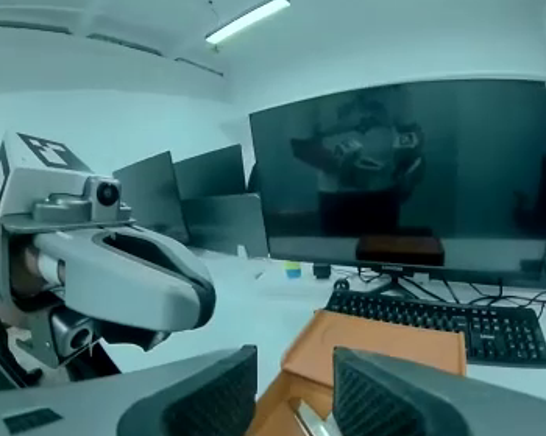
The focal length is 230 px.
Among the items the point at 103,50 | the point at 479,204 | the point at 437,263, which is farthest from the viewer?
the point at 103,50

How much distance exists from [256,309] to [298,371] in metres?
0.297

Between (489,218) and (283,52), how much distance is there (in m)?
4.331

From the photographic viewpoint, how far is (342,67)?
10.314ft

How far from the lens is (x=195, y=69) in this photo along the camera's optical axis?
3982 mm

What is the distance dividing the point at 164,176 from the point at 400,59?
3422 mm

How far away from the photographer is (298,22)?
10.616 ft

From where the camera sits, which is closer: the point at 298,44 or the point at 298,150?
the point at 298,150

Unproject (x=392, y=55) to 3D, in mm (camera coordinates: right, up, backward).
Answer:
(1601, 2297, -2685)

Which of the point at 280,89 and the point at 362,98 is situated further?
the point at 280,89

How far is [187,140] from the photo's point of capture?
3832 millimetres

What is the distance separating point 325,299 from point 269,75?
4.323 m

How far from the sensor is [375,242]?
18.22 inches

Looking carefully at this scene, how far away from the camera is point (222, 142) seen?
175.59 inches

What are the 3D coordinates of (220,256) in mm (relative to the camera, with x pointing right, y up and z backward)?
(-229, -165, -1010)

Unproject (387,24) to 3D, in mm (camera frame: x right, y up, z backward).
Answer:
(1524, 2743, -2550)

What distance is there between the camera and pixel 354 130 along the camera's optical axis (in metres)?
0.423

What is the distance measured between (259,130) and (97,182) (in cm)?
42.6

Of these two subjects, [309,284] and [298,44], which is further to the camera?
[298,44]

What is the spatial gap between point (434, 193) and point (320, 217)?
0.239 metres

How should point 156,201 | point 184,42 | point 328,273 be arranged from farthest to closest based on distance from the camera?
point 184,42
point 156,201
point 328,273

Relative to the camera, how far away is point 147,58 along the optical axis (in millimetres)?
3201

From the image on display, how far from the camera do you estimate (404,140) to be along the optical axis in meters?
0.381
